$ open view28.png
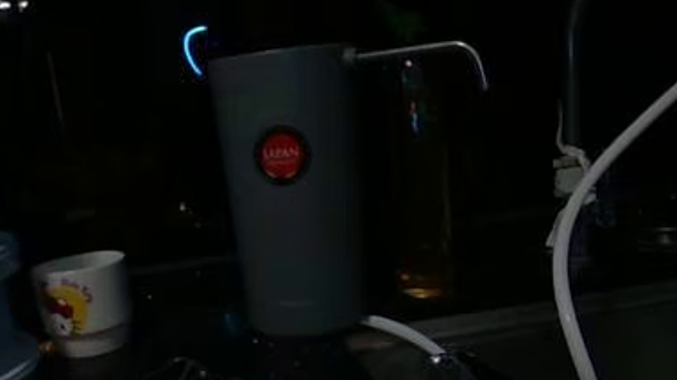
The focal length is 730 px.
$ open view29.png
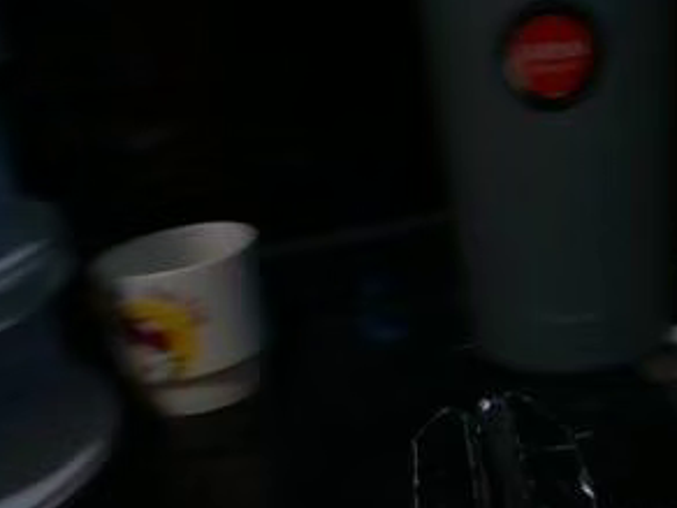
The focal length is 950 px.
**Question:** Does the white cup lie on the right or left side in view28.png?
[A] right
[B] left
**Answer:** B

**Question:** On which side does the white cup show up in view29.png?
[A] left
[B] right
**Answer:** A

